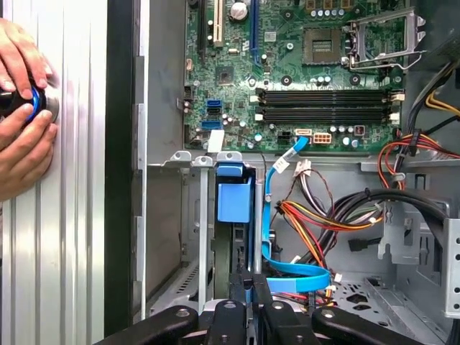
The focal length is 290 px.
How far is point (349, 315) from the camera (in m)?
0.103
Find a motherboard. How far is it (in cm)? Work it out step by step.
Pixel: (280, 71)
Endpoints: (185, 73), (403, 77)
Size in the image = √((403 − 185)² + (77 − 73)²) = 218 px
Real size ≈ 24.5 cm
Distance = focal length × real size ÷ size in the image = 290 × 24.5 ÷ 218 = 32.6 cm
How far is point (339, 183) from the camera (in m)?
0.330
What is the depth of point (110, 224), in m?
0.190
